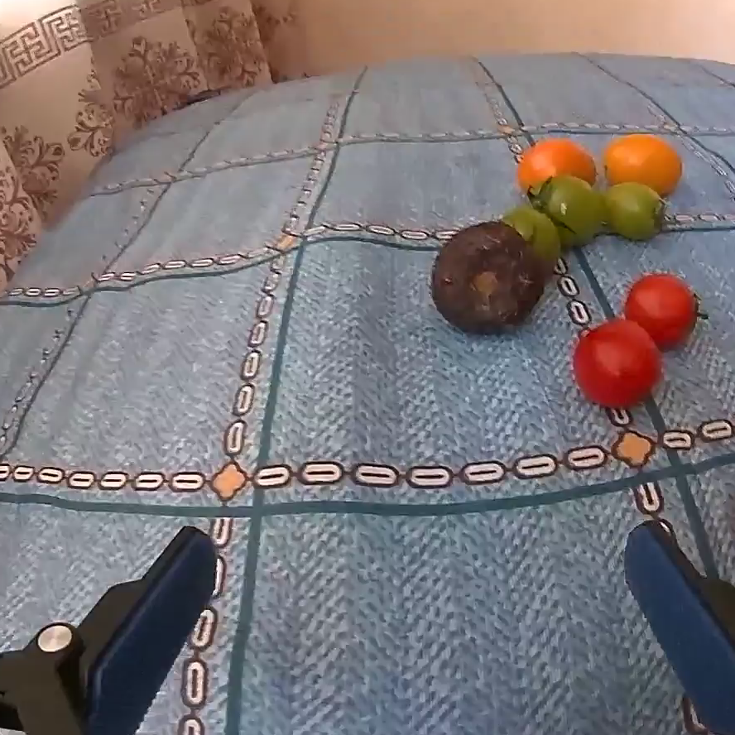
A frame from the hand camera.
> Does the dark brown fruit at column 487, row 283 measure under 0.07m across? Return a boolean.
True
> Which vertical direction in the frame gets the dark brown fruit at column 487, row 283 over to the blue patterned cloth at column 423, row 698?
Down
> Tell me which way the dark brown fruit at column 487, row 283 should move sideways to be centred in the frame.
Left
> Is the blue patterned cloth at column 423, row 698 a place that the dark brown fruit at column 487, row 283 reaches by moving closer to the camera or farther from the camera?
Closer
